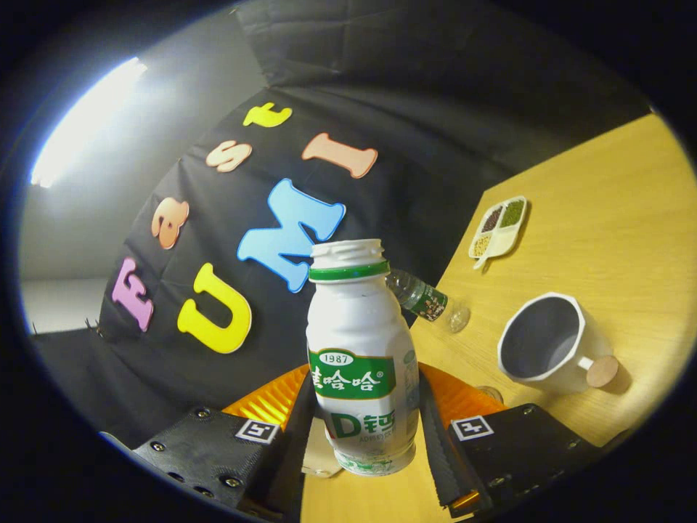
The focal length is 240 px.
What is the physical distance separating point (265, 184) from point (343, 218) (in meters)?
0.351

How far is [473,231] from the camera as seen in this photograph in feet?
2.042

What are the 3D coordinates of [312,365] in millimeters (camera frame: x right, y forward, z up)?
(-18, 101, -56)

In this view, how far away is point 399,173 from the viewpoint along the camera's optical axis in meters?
0.825

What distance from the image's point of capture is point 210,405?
2.181 feet

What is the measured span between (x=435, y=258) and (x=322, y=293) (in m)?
0.754

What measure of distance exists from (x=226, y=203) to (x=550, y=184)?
1.019m

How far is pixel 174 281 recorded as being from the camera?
2.552ft

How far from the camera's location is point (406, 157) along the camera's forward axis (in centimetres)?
83.2

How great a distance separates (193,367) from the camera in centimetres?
70.7

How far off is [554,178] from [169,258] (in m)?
1.273

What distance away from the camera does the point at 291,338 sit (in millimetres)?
751

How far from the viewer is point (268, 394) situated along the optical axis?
95 millimetres

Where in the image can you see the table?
[616,218]

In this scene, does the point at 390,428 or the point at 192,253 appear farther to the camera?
the point at 192,253

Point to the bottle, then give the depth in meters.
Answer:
[360,356], 0.090 meters

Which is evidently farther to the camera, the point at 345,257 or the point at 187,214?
the point at 187,214

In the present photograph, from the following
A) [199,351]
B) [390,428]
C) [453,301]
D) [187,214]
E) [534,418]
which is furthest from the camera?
[187,214]

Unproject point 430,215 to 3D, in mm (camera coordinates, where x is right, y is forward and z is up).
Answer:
(293, 806, 193)
